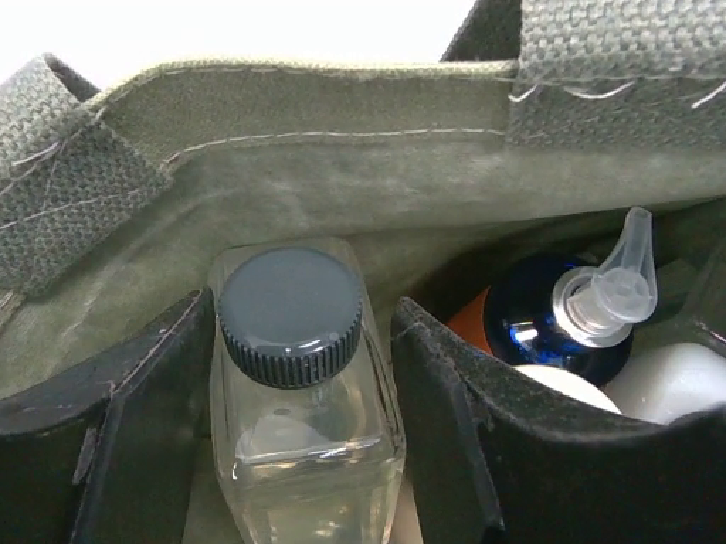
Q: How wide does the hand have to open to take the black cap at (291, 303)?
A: 1.3 inches
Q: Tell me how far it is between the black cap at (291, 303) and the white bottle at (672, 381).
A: 5.3 inches
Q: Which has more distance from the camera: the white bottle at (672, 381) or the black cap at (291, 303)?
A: the white bottle
